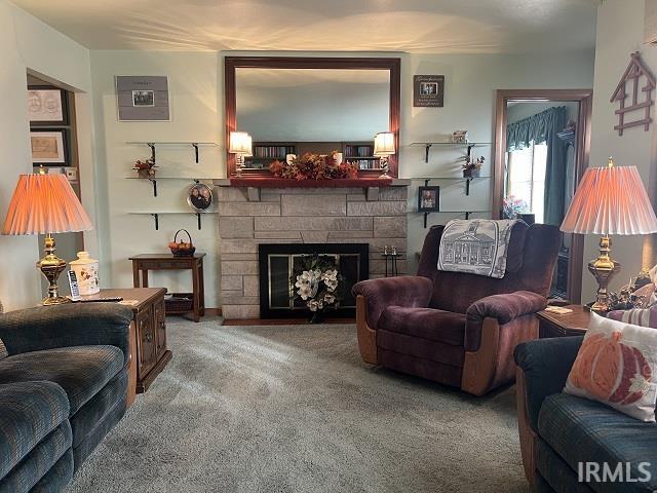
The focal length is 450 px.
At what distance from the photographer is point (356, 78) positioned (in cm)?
427

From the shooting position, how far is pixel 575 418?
1432 mm

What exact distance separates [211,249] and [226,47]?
1875 millimetres

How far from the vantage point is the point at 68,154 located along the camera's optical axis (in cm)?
422

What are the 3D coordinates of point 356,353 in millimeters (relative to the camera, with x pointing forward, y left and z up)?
(3299, -209, -793)

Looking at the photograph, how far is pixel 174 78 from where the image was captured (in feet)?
13.8

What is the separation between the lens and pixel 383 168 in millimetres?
4293

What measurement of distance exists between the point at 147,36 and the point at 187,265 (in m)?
1.97

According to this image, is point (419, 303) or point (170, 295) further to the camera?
point (170, 295)

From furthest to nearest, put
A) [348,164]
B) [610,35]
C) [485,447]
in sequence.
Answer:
[348,164], [610,35], [485,447]

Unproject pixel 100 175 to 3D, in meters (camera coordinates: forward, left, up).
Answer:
(4.23, 2.17, 0.68)

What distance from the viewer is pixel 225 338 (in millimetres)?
3688

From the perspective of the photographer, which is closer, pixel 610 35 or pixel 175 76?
pixel 610 35

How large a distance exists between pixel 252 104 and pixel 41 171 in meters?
2.15

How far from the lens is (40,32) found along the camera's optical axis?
3355 mm

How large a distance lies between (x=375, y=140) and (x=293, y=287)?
1.60 m

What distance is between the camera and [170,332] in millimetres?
3824

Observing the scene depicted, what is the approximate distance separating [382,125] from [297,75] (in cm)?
94

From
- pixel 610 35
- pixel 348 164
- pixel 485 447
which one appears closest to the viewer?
pixel 485 447

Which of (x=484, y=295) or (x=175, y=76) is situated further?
(x=175, y=76)

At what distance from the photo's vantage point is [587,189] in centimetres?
213

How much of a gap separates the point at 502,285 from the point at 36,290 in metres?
3.27

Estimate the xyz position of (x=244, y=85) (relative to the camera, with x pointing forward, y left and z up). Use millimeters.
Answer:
(4230, 793, 1522)
